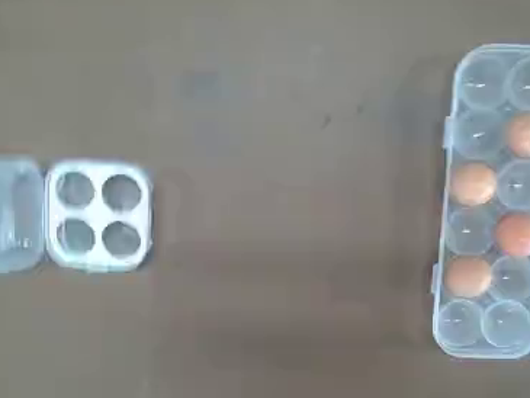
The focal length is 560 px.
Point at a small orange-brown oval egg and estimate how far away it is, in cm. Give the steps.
Location: (469, 275)
Endpoints: (445, 277), (491, 277)
Size in the image = 491 - 445 = 46 px
Actual size ≈ 4.4 cm
Distance = focal length · actual size / size in the image = 560 · 4.4 / 46 = 53.6 cm
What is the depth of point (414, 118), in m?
0.562
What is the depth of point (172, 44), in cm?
55.3
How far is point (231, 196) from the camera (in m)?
0.582
